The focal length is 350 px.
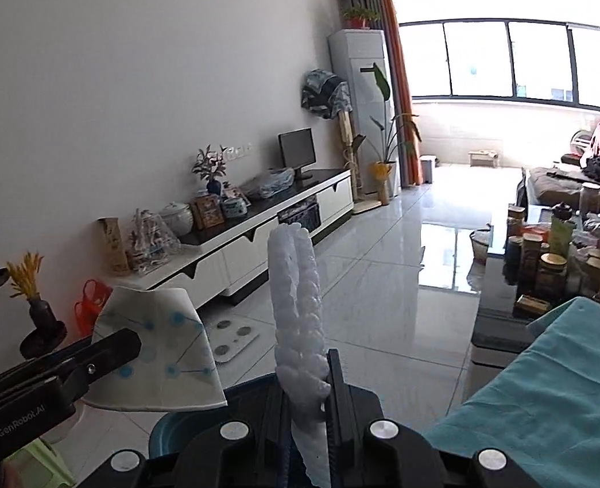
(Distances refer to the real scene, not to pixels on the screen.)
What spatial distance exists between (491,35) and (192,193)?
444.6 centimetres

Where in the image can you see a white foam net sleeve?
(299, 304)

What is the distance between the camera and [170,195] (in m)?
1.955

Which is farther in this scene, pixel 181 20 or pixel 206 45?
pixel 206 45

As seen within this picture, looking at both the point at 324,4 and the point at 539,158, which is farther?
the point at 539,158

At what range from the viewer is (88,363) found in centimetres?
16.9

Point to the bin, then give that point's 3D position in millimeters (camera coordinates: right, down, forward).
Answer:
[187,422], at (-127, 196, 343)

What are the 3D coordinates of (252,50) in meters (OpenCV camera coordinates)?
(-0.363, -1.506, 2.422)

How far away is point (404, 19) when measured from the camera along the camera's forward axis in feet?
13.033

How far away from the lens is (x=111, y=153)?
5.300ft

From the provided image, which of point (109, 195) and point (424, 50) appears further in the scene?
point (424, 50)

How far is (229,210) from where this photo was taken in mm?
2025

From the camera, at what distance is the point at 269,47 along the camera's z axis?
257.3 centimetres

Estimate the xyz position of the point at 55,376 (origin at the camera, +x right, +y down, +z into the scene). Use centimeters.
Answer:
(-12.5, 6.4, 13.8)

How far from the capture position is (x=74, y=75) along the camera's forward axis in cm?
136.6

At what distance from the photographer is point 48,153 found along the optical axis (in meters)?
1.327

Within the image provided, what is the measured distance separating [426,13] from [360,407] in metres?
5.090

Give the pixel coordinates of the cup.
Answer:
(158,345)

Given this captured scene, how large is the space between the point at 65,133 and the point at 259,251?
1.286 m

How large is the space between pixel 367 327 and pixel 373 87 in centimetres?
254.5
